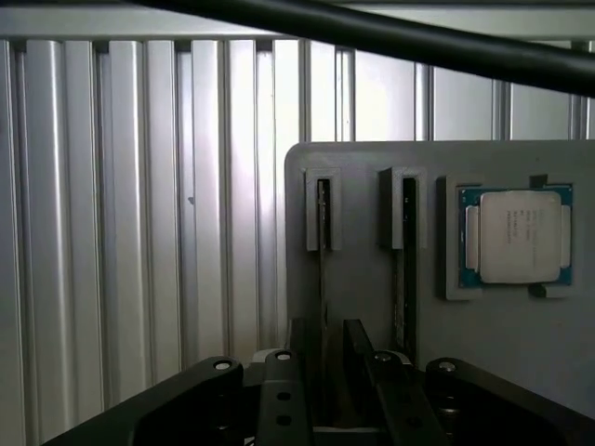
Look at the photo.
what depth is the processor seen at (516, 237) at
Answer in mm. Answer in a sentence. Along the camera's viewing axis, the processor seen at (516, 237) is 165 mm out.
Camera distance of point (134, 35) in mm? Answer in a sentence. Along the camera's viewing axis, point (134, 35) is 180 mm out.
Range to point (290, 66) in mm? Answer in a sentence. The camera depth at point (290, 66) is 182 mm.
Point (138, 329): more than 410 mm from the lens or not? no
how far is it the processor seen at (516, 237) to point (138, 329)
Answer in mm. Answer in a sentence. A string stretched from the processor seen at (516, 237) to point (138, 329) would measure 188 mm.
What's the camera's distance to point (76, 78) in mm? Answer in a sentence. The z-distance from the camera to point (76, 78) is 180 mm.
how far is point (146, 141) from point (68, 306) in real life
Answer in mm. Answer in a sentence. distance from point (68, 306) to point (146, 141) is roughly 93 mm
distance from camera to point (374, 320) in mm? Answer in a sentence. In this image, the depth of point (374, 320) is roughly 179 mm.
